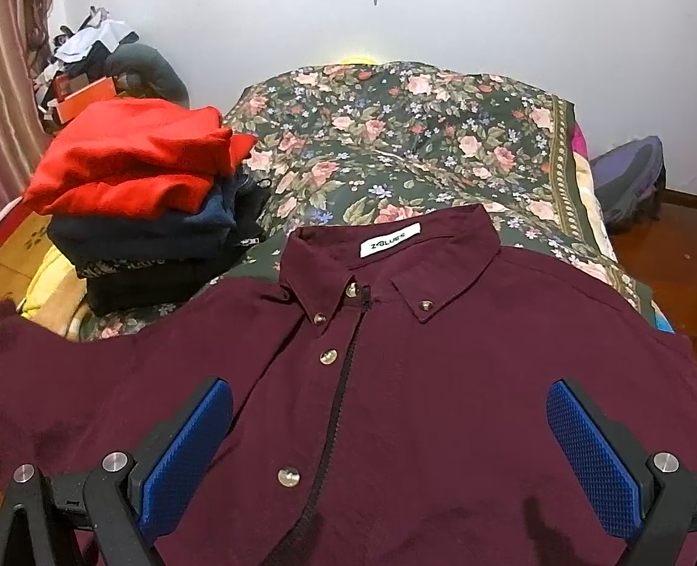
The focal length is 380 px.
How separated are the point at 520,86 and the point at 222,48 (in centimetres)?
129.7

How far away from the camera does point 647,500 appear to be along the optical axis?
0.163 feet

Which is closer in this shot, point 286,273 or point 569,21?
point 286,273

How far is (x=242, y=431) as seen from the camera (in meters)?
0.225

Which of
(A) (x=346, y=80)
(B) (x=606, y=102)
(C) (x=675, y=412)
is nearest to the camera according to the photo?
(C) (x=675, y=412)

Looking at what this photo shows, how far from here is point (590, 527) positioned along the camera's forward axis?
4.64 inches

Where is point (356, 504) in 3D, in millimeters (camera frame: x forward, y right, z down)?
(163, 2, 109)

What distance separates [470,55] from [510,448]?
146.4 centimetres

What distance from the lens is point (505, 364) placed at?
213mm

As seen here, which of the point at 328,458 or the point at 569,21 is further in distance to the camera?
the point at 569,21

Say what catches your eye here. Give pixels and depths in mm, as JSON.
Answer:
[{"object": "maroon button-up shirt", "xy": [448, 411], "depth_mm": 193}, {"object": "backpack", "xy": [631, 179], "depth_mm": 1060}, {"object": "floral bedspread", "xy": [399, 136], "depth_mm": 653}]

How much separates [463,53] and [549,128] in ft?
2.673

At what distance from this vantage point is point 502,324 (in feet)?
0.797

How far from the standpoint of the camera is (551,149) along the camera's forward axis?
2.057ft

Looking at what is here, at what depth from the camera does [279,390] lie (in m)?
0.244

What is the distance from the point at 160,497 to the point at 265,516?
124 millimetres

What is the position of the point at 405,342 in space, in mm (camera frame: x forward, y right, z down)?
(241, 37, 39)

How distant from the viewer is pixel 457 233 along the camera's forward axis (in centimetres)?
31.3
